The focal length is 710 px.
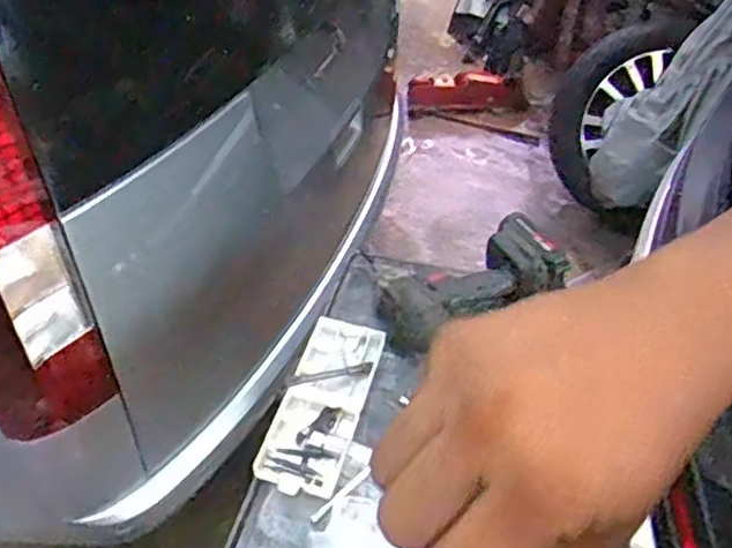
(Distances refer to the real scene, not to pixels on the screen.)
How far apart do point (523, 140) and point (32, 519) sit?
7.309 feet

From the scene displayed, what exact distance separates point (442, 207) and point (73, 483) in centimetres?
160.5

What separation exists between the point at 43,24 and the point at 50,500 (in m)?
0.812

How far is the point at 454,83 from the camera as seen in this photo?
2.858 meters

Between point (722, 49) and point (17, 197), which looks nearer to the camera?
point (17, 197)

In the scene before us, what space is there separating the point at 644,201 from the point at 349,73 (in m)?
1.069

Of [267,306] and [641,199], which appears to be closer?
[267,306]

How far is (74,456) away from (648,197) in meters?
1.759

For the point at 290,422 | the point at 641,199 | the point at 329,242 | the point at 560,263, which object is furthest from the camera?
the point at 641,199

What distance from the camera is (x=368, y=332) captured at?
2.844 ft

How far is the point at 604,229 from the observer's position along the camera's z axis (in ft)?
7.709

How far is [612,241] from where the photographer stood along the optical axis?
7.810ft

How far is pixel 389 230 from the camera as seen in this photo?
2.397m

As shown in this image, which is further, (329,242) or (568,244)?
(568,244)

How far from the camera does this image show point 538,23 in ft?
8.762

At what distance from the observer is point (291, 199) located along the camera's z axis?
5.082 ft

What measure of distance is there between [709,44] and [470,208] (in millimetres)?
932

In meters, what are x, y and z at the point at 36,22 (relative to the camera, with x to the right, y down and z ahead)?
(-0.585, -0.447, 1.244)

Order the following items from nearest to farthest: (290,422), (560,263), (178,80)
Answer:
(290,422) < (560,263) < (178,80)

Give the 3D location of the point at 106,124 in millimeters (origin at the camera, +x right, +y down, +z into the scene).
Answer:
(-507, -294, 1381)

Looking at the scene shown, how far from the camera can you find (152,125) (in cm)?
136.5

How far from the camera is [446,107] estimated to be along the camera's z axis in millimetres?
2836

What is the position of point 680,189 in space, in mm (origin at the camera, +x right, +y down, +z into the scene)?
(805, -216, 1825)
